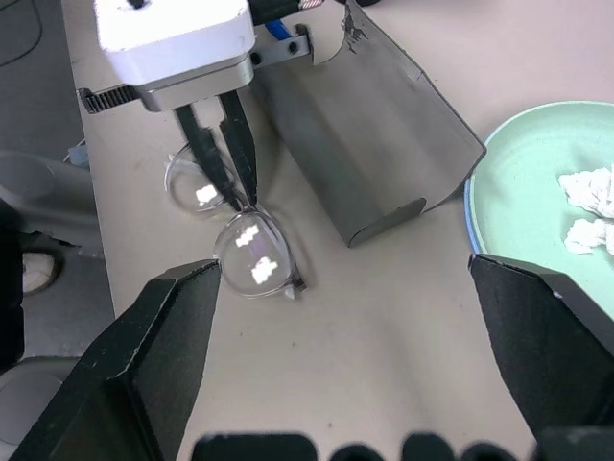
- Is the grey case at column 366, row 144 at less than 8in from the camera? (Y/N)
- N
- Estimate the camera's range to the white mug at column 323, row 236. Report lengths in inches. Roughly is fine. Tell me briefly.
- This image doesn't seem to have a white mug in it.
